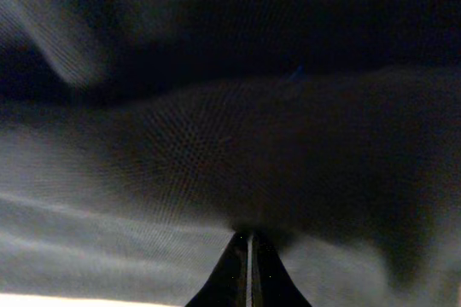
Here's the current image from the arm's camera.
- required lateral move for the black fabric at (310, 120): right
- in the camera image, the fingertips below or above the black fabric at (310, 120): below
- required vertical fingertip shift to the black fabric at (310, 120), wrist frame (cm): up by 5.1
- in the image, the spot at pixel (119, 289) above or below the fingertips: below
